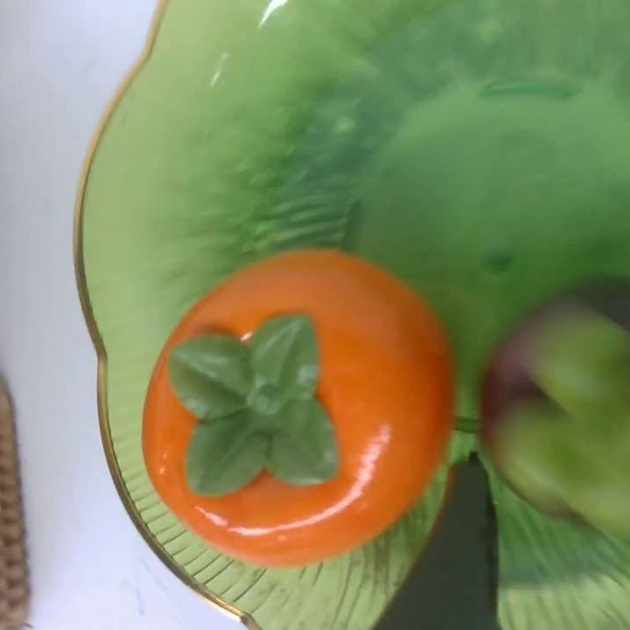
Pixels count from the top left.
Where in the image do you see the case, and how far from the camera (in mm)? No case visible.
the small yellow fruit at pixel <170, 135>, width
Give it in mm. No small yellow fruit in this image.
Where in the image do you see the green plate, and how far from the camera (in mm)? <534, 131>, 239 millimetres
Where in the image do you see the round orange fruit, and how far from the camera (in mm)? <359, 411>, 195 millimetres
